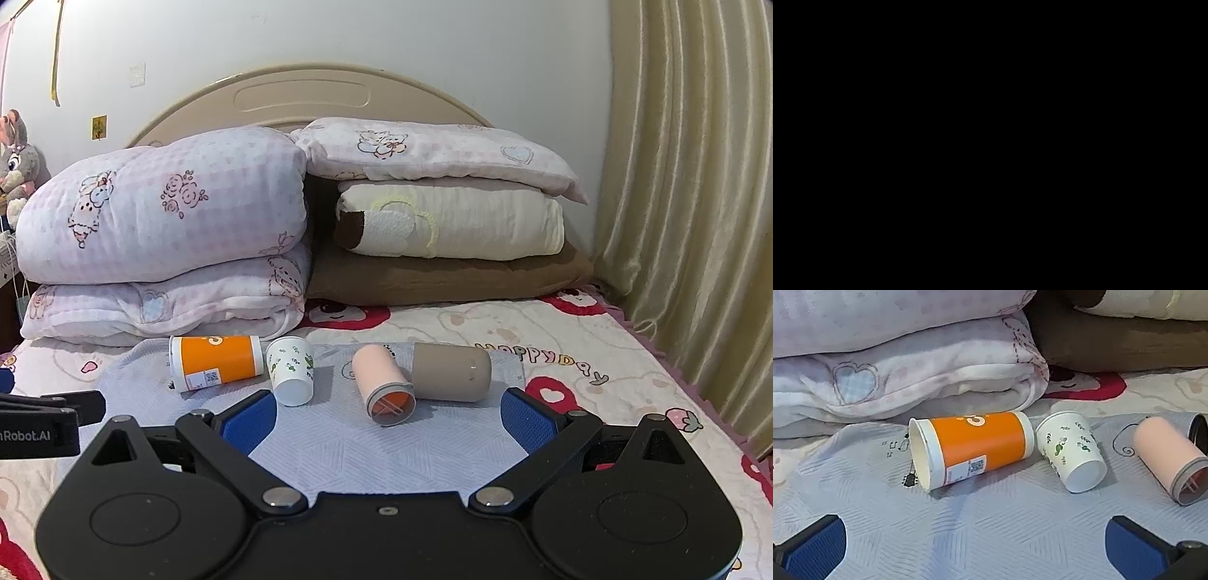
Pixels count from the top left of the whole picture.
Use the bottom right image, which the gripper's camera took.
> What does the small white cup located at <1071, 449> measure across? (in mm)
about 59 mm
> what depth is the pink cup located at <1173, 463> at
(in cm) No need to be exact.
about 42 cm
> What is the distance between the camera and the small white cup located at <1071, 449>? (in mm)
about 447 mm
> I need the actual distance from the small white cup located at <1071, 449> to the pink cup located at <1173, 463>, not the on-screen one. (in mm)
about 121 mm
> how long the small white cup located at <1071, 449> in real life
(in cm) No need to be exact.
about 10 cm
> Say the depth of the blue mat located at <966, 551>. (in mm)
about 402 mm
